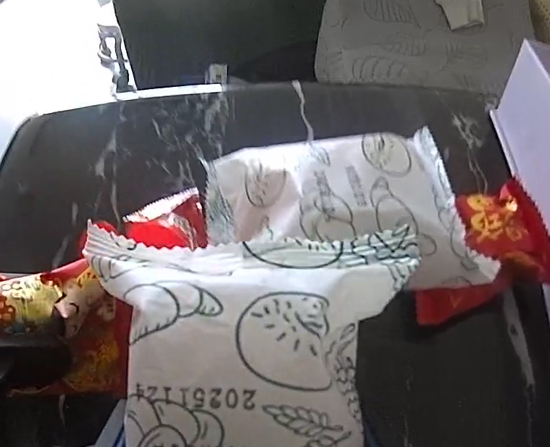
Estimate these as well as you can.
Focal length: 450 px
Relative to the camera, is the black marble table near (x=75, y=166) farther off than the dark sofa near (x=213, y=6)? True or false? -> False
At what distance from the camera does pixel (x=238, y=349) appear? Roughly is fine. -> Estimated at 8 cm.
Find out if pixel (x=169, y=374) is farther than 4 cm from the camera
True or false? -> True
